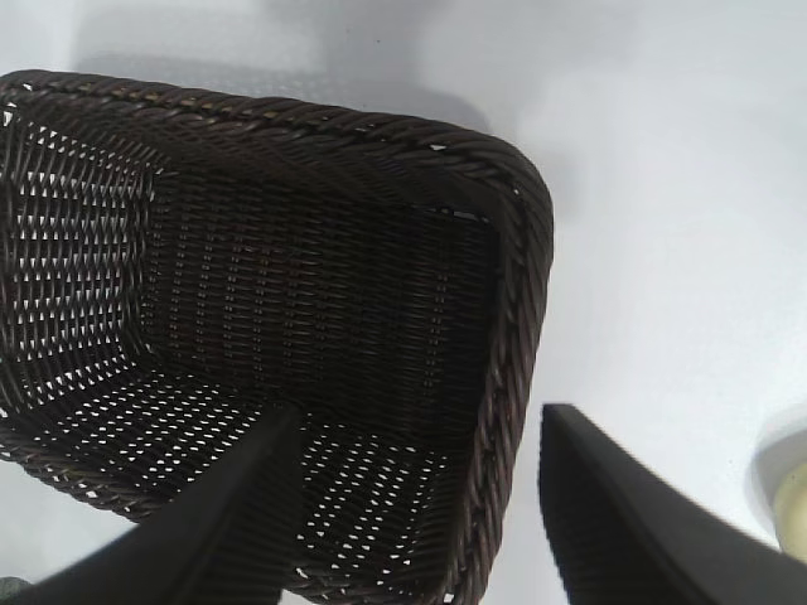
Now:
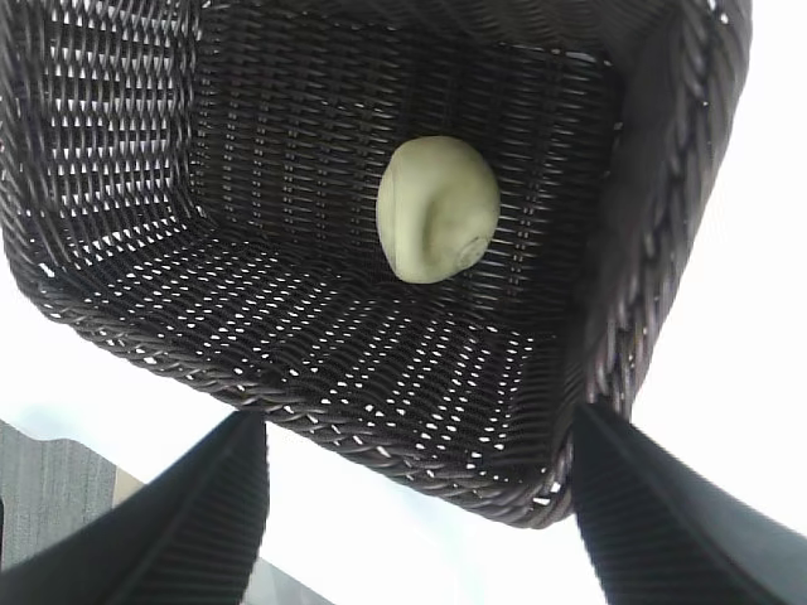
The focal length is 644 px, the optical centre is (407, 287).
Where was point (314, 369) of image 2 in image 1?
hidden
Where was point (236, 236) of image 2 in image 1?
[180, 370]
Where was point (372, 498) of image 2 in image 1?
out of view
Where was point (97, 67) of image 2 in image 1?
[59, 229]
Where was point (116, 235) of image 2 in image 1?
[68, 374]
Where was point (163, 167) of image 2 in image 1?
[115, 310]
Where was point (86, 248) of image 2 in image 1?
[39, 389]
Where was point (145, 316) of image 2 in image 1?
[89, 452]
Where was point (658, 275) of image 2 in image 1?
[508, 405]
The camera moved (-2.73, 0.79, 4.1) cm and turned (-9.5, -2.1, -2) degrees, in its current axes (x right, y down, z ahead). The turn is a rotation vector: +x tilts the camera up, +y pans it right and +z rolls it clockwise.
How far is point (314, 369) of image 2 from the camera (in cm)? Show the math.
Same point in image 1: hidden, so can't triangulate
Depth by eye ≈ 27.3 cm
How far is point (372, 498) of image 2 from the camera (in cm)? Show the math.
Same point in image 1: out of view, so can't triangulate
Depth by eye ≈ 36.6 cm
